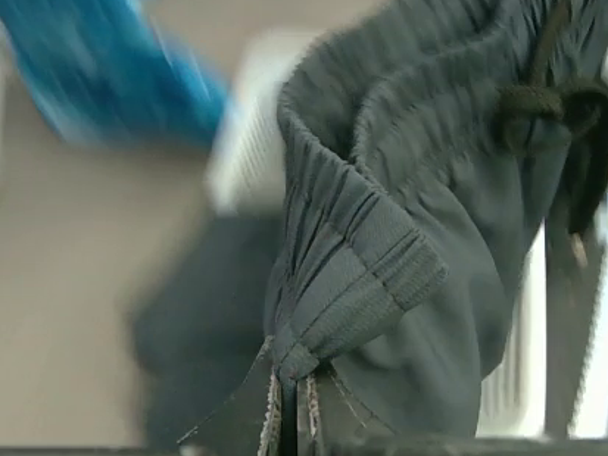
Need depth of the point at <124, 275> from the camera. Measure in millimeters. 537
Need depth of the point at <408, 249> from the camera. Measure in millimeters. 122
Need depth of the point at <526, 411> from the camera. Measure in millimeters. 380
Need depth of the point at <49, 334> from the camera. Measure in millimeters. 504
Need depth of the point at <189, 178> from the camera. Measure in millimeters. 598
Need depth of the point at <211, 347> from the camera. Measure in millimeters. 379
